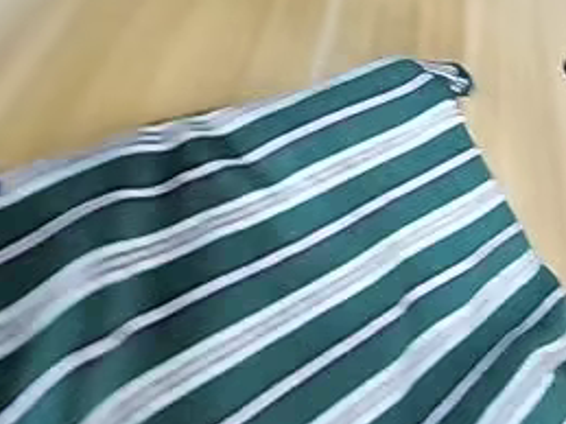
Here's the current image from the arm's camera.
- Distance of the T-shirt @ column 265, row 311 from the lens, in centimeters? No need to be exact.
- ~24 cm.
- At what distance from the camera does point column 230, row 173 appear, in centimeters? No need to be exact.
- ~26 cm.
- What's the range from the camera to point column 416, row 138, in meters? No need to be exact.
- ~0.33 m.
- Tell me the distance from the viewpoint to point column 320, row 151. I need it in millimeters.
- ~290 mm.
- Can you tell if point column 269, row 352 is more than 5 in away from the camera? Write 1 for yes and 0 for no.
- 1
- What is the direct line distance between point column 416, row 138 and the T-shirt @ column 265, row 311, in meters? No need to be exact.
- ~0.13 m.
